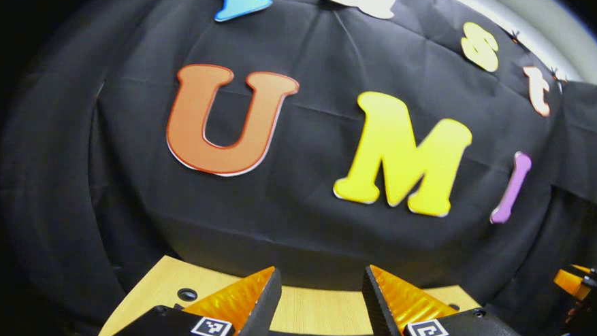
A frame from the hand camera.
est. distance point [446, 316] to point [380, 115] (millimeters) = 500
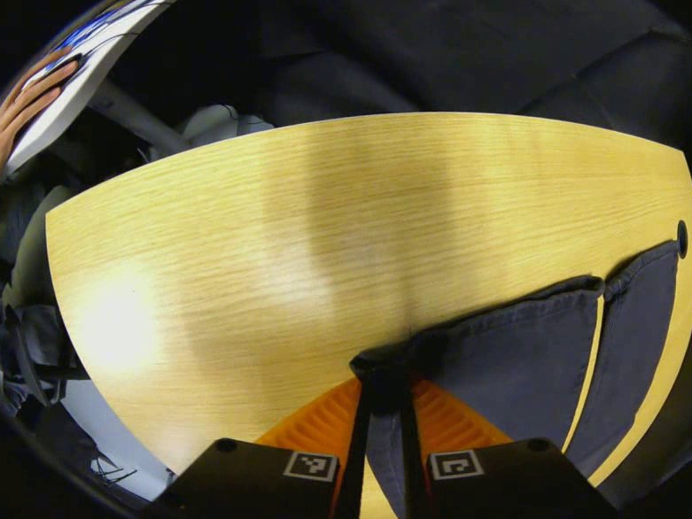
est. distance point [423, 138] to point [407, 436] (millimeters) = 154
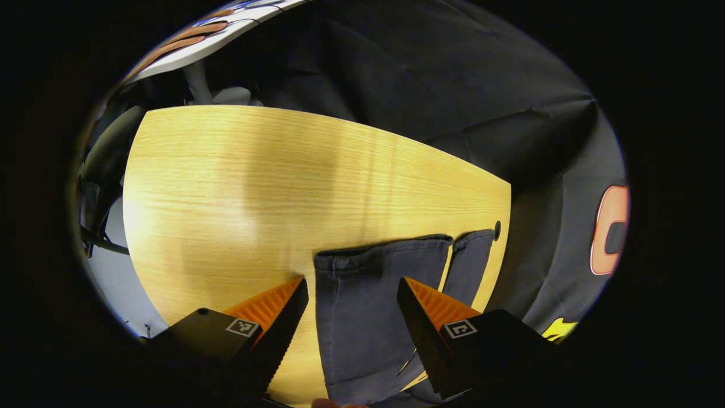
est. distance point [454, 193] to the cuffs at pixel [389, 249] (millimeters) = 143
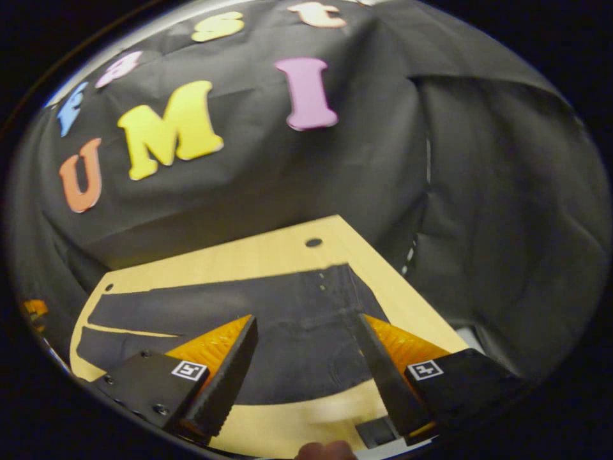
est. distance the counter at pixel [255, 255] to point [426, 223] (millimeters) = 727
